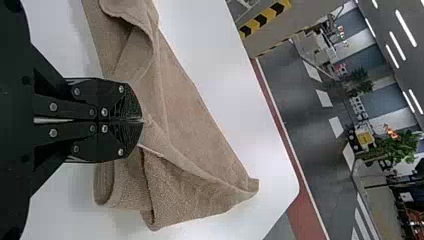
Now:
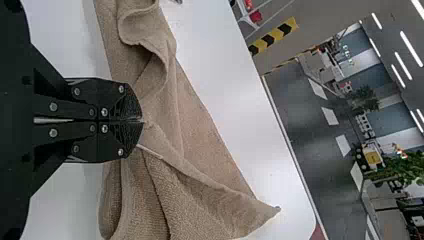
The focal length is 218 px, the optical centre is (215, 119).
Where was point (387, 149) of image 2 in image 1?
[379, 130]
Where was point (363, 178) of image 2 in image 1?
[355, 158]
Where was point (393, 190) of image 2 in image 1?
[383, 169]
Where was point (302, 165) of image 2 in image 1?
[295, 147]
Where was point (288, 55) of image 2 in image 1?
[281, 36]
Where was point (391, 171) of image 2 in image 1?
[381, 151]
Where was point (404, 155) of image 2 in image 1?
[394, 135]
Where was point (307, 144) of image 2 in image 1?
[300, 126]
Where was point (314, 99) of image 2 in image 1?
[308, 81]
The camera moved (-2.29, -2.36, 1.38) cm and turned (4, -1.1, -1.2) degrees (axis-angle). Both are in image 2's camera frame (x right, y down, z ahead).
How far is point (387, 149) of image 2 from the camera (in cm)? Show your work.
Same point in image 1: (379, 130)
Lens distortion: small
With the camera's turn undone = (379, 130) rotated by (-4, 1.1, 1.2) degrees = (386, 149)
Disparity in x = 386 − 387 = -1 px, too small to triangulate
Estimated depth ≈ 1235.9 cm
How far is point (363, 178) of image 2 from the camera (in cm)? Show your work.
Same point in image 1: (355, 158)
Lens distortion: small
With the camera's turn undone = (355, 158) rotated by (-4, 1.1, 1.2) degrees = (362, 178)
Disparity in x = 362 − 363 = -1 px, too small to triangulate
Estimated depth ≈ 687.6 cm
